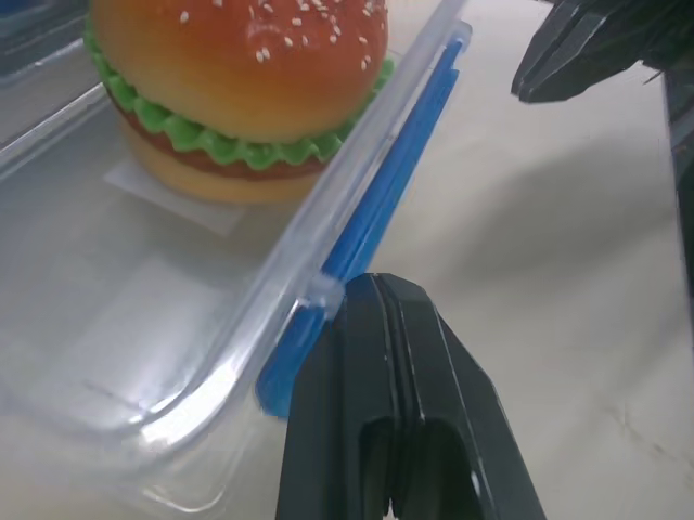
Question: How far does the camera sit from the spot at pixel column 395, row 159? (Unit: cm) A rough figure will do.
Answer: Roughly 15 cm from the viewpoint.

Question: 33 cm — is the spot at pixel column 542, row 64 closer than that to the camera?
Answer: Yes.

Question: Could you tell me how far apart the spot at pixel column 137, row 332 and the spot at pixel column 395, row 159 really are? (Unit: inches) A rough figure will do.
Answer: Roughly 4 in.

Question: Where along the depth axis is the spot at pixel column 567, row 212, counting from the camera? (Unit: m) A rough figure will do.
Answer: Estimated at 0.22 m.

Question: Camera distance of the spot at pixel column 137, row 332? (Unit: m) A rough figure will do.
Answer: That's 0.15 m.

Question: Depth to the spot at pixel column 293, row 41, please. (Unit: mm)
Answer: I'd say 126 mm.

